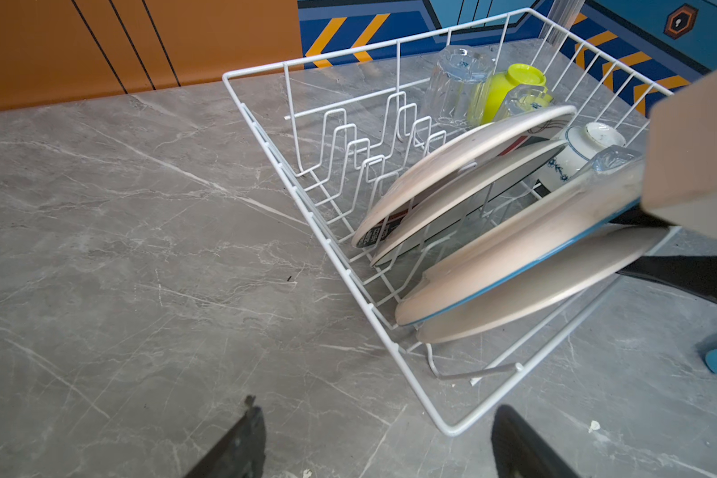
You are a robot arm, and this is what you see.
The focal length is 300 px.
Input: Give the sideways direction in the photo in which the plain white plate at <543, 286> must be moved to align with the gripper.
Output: left
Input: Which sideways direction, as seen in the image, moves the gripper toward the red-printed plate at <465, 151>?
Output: right
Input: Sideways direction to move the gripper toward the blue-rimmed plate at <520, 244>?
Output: right
